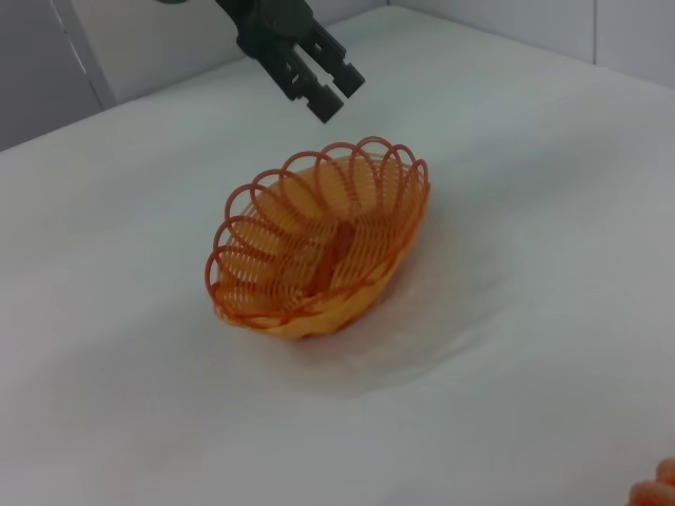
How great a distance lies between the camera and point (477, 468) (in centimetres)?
28.6

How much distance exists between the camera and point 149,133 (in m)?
0.694

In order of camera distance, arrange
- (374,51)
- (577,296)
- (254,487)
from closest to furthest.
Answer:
(254,487)
(577,296)
(374,51)

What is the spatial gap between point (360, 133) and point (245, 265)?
0.209 meters

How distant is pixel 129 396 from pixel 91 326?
8.6 cm

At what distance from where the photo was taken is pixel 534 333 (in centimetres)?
34.2

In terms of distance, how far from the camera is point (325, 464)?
0.306 m

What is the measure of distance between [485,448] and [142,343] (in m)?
0.228

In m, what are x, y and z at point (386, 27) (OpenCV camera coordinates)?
(0.052, -0.282, 0.799)

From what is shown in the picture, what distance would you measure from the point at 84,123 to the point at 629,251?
63.0cm

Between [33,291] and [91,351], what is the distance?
0.109 m

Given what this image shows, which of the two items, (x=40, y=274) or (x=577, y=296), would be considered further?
(x=40, y=274)

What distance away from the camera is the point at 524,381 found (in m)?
0.319

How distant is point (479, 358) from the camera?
0.337 m

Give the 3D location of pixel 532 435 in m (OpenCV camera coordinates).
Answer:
(0.085, 0.083, 0.294)

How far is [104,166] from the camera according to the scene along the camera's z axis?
0.649 m

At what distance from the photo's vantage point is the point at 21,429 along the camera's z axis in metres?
0.371

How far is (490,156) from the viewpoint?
19.57 inches

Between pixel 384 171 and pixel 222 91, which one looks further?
pixel 222 91

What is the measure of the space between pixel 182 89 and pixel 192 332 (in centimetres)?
46.6

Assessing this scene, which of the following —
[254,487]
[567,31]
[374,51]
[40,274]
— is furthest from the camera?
[374,51]

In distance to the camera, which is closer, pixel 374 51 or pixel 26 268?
pixel 26 268

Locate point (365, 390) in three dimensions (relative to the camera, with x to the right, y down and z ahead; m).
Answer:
(0.011, 0.072, 0.336)
